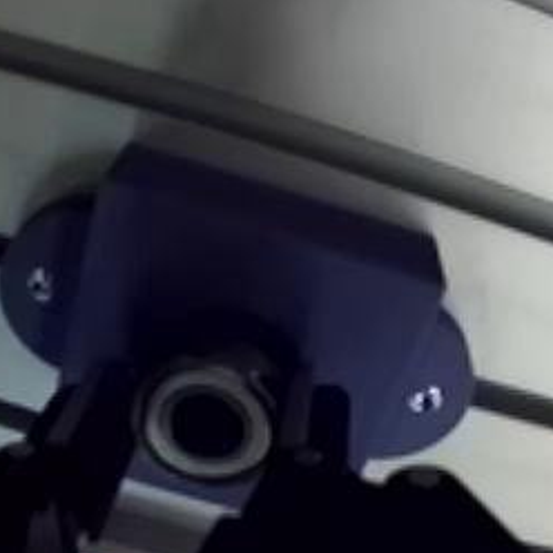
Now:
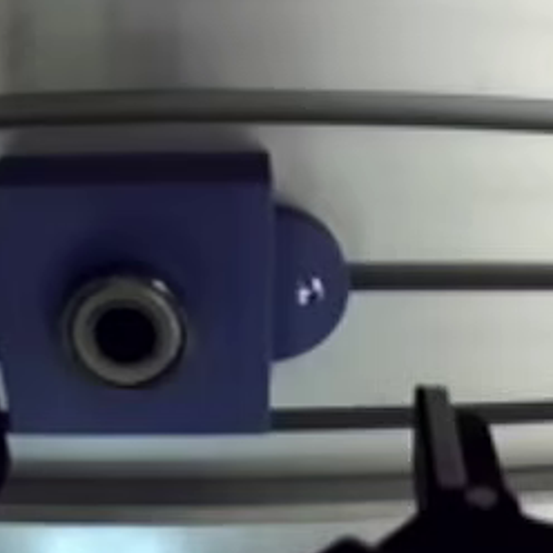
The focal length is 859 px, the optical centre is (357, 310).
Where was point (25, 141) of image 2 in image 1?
[162, 132]
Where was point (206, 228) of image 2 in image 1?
[357, 310]
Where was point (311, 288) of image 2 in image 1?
[427, 394]
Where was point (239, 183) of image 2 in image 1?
[407, 275]
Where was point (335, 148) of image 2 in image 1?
[510, 255]
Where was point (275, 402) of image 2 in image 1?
hidden
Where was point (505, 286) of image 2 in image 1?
out of view
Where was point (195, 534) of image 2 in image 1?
out of view
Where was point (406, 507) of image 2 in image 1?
out of view
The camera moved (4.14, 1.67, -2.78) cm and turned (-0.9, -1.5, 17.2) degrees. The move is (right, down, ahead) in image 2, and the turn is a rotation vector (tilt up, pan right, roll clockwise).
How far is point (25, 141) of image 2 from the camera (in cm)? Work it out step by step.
Match in image 1: (162, 132)
Lens distortion: too large to triangulate
Estimated depth ≈ 21.7 cm
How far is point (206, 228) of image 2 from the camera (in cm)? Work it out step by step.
Match in image 1: (357, 310)
Lens distortion: small
Without the rotation = (357, 310) rotated by (0.9, 1.5, -17.2) degrees = (377, 293)
Disparity in x = 377 - 206 = 171 px
Pixels from centre = 377 - 357 = 20 px
Depth = (focal length * move right - pixels from centre * move ahead) / disparity = (859 * 4.14 - 20 * (-2.78)) / 171 = (3556.26 - (-55.6)) / 171 = 3611.86 / 171 = 21.1 cm
